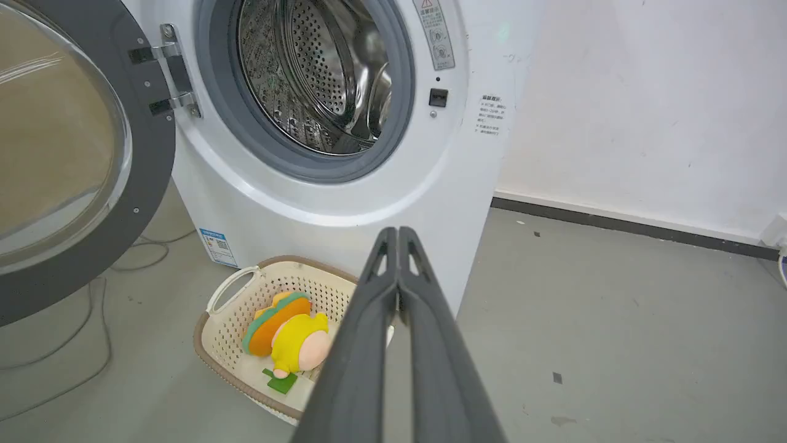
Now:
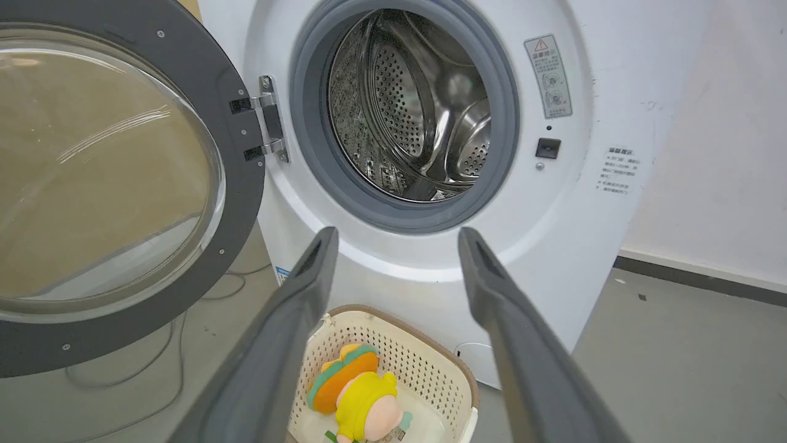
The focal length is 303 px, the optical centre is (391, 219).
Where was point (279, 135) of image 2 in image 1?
[188, 88]
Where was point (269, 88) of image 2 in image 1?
[172, 38]
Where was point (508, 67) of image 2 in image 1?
[400, 22]
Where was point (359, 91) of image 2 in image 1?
[276, 45]
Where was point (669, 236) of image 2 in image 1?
[559, 183]
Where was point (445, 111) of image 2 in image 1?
[364, 68]
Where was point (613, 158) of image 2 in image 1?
[486, 104]
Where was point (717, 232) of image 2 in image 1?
[595, 178]
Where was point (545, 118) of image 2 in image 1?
[434, 70]
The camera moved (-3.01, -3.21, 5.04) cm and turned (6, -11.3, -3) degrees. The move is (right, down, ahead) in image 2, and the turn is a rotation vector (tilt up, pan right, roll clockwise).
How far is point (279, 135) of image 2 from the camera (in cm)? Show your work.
Same point in image 1: (188, 88)
Lens distortion: small
With the camera's turn undone = (188, 88) rotated by (-6, 11.3, 3) degrees = (276, 127)
Parallax in y = 127 − 135 = -8 px, too small to triangulate
Depth by eye ≈ 50.2 cm
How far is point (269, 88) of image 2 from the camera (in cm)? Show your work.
Same point in image 1: (172, 38)
Lens distortion: too large to triangulate
Depth by eye ≈ 46.7 cm
